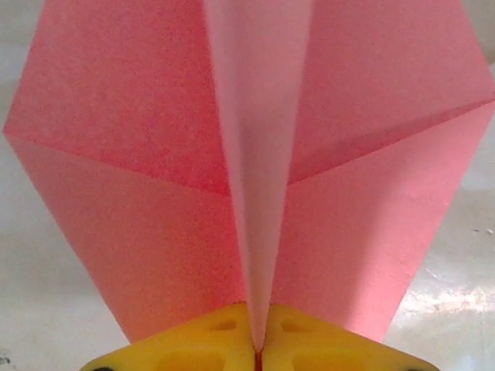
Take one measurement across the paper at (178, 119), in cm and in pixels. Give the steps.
Real size ≈ 9.0 cm
Endpoints: (8, 119), (488, 119)
Size in the image = 488 - 8 = 480 px
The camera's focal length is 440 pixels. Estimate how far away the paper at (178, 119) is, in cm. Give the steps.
Depth = focal length × real size / size in the image = 440 × 9.0 / 480 = 8.2 cm
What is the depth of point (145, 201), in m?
0.082
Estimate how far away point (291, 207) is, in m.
0.079
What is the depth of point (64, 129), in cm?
7.9
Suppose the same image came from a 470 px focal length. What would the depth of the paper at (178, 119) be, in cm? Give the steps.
Depth = focal length × real size / size in the image = 470 × 9.0 / 480 = 8.8 cm
